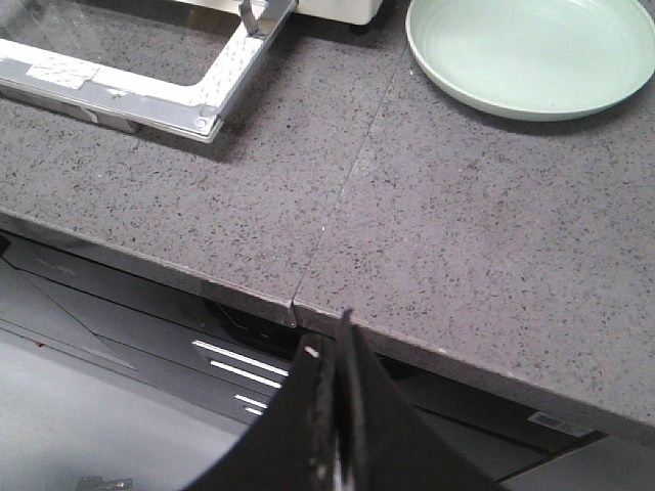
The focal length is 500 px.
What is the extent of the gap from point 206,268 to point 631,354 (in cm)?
26.4

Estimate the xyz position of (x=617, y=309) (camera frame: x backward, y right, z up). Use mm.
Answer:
(-308, 178, -46)

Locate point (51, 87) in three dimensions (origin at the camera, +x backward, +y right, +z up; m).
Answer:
(-0.383, -0.205, 0.110)

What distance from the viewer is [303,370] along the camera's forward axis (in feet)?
0.307

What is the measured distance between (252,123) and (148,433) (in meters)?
0.895

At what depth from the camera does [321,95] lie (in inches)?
16.42

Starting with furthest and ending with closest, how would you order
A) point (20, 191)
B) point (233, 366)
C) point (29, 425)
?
1. point (29, 425)
2. point (233, 366)
3. point (20, 191)

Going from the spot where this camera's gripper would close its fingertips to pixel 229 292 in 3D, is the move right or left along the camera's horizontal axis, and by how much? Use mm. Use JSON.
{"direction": "left", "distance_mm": 66}

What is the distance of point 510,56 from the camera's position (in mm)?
426

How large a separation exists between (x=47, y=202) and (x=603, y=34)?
463mm

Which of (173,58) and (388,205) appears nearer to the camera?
(388,205)

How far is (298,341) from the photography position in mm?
433

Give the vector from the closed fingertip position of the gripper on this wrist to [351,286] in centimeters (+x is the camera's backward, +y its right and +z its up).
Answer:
(-20.8, 1.5, -0.2)

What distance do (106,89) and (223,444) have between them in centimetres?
86.6

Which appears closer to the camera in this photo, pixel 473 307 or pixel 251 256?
pixel 473 307

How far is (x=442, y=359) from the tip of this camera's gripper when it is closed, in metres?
0.204

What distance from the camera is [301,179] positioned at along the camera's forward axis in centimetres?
37.2

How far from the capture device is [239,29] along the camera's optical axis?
40.9 cm

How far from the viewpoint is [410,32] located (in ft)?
1.351

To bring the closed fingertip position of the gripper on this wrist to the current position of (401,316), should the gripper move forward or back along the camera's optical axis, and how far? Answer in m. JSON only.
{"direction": "forward", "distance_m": 0.196}

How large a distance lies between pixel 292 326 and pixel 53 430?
0.988 metres

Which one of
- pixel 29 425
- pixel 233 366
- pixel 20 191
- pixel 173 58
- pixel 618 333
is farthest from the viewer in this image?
pixel 29 425

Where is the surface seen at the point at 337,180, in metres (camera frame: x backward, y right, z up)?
(-0.370, 0.009, 0.039)

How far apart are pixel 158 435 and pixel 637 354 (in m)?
1.003

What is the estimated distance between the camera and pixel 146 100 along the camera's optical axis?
1.218ft

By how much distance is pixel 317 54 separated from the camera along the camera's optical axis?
44.4cm

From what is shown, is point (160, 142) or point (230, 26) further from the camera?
point (230, 26)
